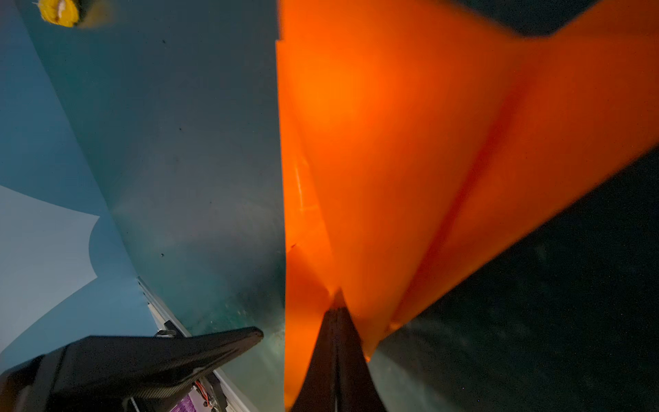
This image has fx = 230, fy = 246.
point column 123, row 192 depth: 30.7 centimetres
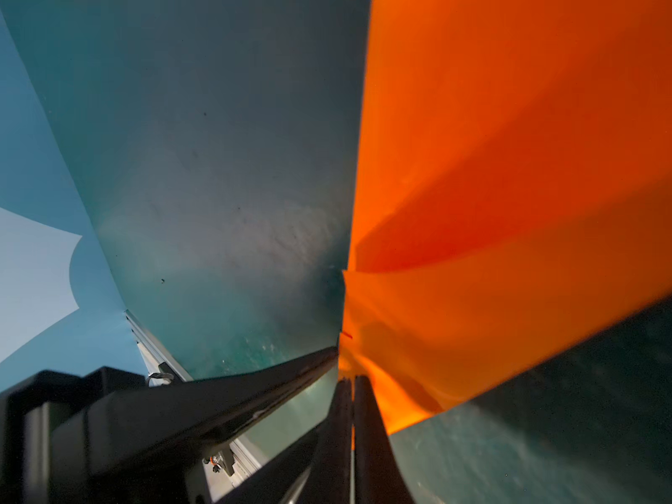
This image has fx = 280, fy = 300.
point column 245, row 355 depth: 21.0 centimetres
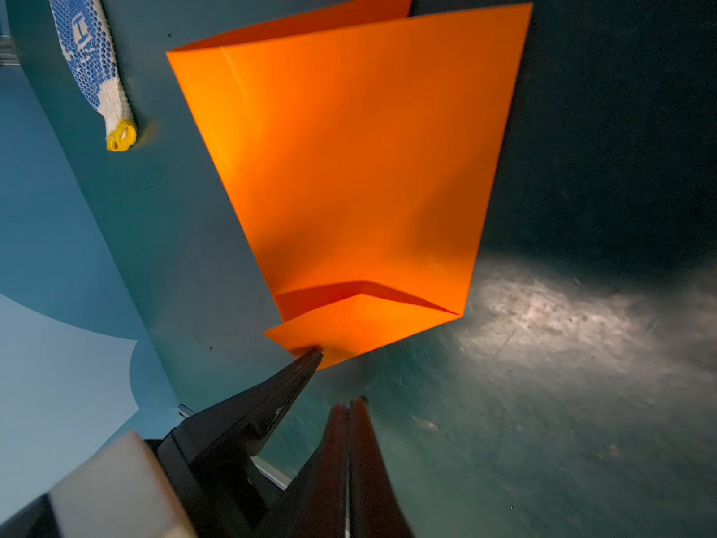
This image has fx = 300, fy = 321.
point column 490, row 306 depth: 12.1 centimetres
